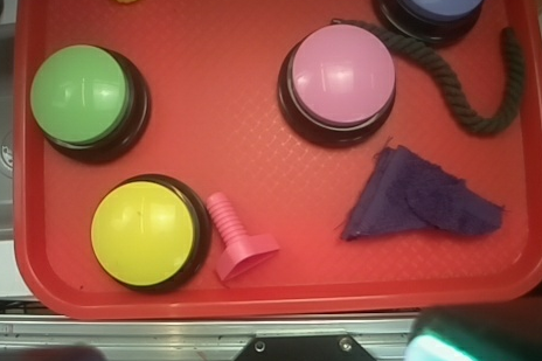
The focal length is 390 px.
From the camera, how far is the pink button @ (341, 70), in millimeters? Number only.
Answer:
264
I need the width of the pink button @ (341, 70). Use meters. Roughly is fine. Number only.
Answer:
0.07
